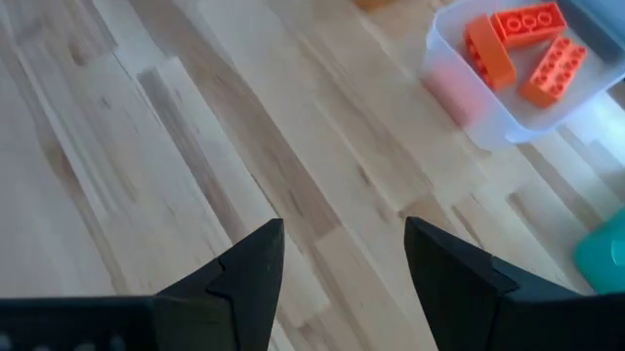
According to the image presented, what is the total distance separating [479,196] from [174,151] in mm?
278

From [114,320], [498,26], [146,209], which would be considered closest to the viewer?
[114,320]

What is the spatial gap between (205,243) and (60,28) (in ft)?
0.886

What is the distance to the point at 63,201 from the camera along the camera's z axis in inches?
10.74

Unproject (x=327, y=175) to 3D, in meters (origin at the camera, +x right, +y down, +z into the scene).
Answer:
(0.008, 0.000, 0.284)

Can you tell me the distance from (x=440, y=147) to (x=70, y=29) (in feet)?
1.264

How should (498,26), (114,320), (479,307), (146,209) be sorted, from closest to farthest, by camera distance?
(114,320) → (479,307) → (146,209) → (498,26)

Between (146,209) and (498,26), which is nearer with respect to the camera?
(146,209)

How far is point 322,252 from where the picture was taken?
0.876 feet

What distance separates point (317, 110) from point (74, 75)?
239 millimetres

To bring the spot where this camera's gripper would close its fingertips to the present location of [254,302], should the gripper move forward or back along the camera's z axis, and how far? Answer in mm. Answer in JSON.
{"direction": "back", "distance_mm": 36}

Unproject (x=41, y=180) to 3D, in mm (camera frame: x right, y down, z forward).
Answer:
(-246, 4, 277)

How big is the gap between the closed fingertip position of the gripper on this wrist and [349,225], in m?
0.167

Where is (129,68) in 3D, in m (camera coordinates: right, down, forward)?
(-0.186, -0.106, 0.307)

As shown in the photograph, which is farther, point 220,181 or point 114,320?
point 220,181

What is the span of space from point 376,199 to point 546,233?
0.153m

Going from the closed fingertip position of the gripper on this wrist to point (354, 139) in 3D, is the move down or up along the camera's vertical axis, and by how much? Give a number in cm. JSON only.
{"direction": "up", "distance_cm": 5.2}

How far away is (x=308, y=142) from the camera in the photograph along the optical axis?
291 millimetres

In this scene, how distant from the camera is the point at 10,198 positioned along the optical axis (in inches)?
10.73

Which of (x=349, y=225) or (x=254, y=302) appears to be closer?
(x=254, y=302)

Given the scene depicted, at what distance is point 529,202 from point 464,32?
17.0 cm

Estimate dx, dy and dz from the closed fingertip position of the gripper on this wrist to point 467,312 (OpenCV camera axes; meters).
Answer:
(0.022, 0.011, -0.041)

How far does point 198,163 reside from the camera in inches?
11.19

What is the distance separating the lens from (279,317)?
0.831ft

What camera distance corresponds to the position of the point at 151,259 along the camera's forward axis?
26.2cm

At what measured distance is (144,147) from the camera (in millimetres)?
287

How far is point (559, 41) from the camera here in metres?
0.297
